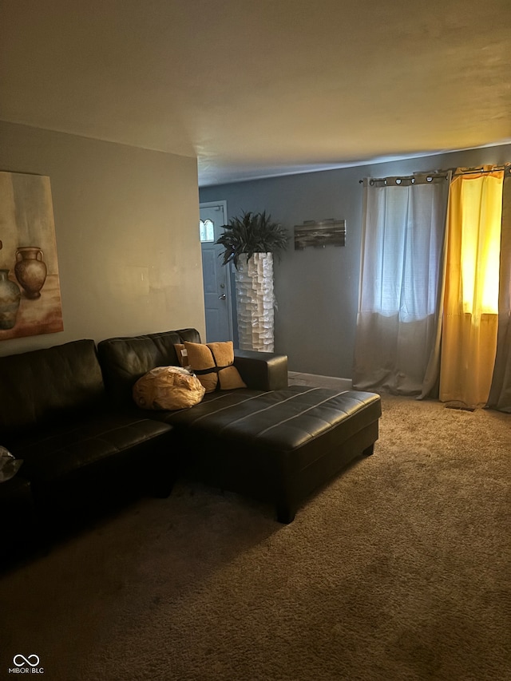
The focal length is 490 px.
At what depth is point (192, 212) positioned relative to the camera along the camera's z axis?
4.24 m

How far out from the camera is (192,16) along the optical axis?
1681mm

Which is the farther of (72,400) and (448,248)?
(448,248)

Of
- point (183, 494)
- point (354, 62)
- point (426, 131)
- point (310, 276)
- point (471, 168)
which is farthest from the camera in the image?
point (310, 276)

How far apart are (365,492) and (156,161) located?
2893mm

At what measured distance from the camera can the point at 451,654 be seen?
1746 mm

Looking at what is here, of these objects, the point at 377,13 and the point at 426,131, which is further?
the point at 426,131

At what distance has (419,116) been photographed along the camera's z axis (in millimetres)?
3082

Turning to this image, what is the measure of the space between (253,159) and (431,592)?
3622 mm

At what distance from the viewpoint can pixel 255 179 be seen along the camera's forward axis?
559cm

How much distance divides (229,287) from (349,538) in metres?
4.11

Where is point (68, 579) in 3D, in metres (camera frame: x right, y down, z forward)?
(-0.84, 1.08, 2.21)

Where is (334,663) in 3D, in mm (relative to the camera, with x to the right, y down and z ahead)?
(275, 1130, 1718)

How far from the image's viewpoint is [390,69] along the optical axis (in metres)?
2.23

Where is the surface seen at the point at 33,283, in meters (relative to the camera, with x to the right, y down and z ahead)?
(-1.39, -0.36, 3.09)

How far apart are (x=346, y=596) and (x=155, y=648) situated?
0.79 metres

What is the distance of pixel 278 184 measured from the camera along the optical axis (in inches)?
215

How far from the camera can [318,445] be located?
2732mm

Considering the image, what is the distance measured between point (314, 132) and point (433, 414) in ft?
8.25

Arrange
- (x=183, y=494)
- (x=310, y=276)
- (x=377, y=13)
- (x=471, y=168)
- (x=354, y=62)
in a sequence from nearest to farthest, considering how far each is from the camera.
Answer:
(x=377, y=13) < (x=354, y=62) < (x=183, y=494) < (x=471, y=168) < (x=310, y=276)

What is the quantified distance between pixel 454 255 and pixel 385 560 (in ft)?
9.78

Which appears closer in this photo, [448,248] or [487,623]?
[487,623]

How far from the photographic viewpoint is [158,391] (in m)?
3.16
